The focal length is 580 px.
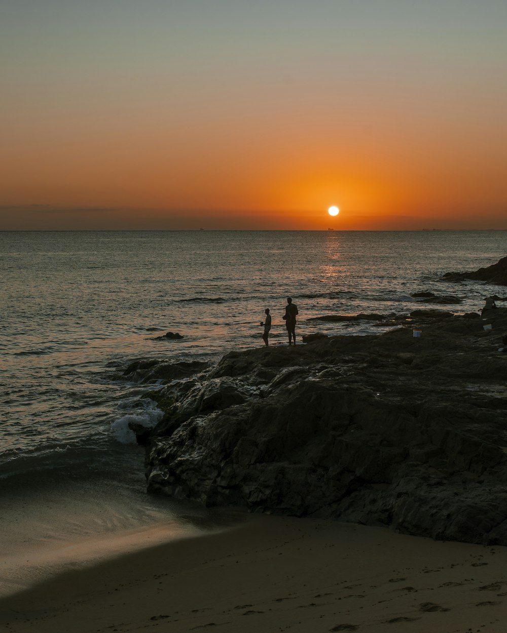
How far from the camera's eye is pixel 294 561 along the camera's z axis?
7633 mm

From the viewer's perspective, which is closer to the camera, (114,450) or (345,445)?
(345,445)

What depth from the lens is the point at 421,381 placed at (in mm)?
12414

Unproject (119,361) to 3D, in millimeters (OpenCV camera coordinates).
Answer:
(-5299, 1800, 22828)

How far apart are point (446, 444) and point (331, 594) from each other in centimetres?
367

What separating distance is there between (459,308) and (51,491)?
31543 mm

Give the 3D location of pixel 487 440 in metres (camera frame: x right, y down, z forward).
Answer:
(3.74, 1.99, 9.21)

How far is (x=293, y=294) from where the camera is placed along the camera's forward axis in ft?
166

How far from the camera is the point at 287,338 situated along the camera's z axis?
90.9 ft

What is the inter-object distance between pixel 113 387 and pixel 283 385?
343 inches

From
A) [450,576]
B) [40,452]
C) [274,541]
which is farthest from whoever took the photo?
[40,452]

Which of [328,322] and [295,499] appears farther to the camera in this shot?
[328,322]

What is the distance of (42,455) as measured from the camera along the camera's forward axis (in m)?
13.0

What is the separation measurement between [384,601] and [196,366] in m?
14.3

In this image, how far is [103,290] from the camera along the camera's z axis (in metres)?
51.9

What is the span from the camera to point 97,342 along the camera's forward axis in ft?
91.7

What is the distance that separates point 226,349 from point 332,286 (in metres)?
33.8

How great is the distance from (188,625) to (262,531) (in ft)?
8.78

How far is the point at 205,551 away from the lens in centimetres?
839

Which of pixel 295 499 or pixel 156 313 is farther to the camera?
pixel 156 313

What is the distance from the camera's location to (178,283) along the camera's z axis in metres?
59.5

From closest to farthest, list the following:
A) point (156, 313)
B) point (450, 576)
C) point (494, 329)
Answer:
point (450, 576) < point (494, 329) < point (156, 313)

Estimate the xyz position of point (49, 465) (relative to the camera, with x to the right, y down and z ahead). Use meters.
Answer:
(-4.43, 3.23, 12.50)
